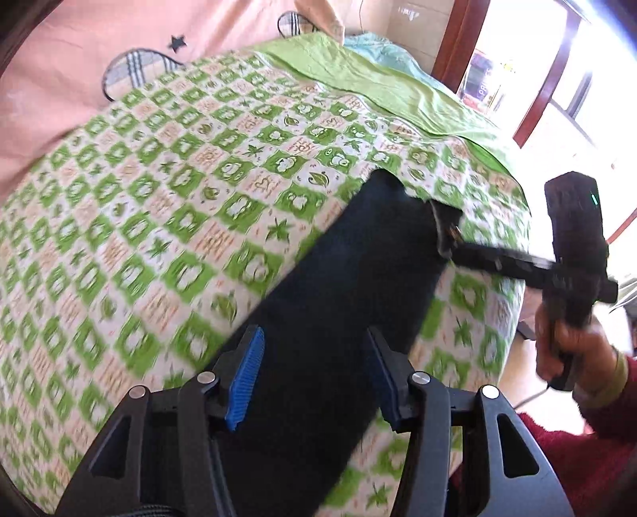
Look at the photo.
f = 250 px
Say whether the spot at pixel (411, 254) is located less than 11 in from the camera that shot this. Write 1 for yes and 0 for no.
1
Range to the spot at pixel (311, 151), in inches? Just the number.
10.8
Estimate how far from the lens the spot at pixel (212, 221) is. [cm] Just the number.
22.8
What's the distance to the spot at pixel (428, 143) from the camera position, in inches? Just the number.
11.9
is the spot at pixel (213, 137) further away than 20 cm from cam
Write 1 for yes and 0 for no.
1
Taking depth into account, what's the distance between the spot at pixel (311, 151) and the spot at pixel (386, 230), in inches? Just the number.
5.6
